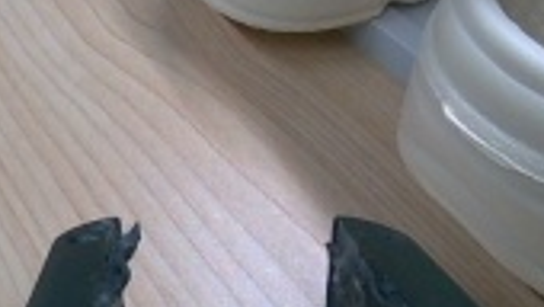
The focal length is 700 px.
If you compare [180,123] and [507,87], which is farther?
[180,123]

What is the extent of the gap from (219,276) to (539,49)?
0.09m

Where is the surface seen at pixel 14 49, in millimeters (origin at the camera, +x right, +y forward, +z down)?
(-89, 237, -36)

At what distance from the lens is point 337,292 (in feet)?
0.34

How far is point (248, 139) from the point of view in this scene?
204mm

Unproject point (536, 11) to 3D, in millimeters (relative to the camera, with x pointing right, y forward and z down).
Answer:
(53, 157, -29)

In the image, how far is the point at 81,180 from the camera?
7.76 inches

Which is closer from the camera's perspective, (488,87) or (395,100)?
(488,87)

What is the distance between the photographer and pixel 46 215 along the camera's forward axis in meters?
0.19

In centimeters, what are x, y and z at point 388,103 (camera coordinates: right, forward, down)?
(3.2, 20.9, -1.3)

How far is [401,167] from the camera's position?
7.64 inches

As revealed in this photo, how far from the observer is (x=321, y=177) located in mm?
193

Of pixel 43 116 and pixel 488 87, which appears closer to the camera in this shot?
pixel 488 87

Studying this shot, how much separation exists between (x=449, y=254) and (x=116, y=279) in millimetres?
110

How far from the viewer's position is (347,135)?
20.2 centimetres

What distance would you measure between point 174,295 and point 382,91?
8.7 cm

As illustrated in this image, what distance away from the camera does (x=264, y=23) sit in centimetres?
20.6

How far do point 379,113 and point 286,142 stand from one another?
0.091 ft

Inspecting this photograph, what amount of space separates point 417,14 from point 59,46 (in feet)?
0.38

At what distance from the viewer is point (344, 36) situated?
22.9 cm

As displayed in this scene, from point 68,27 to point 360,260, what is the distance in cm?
18.2
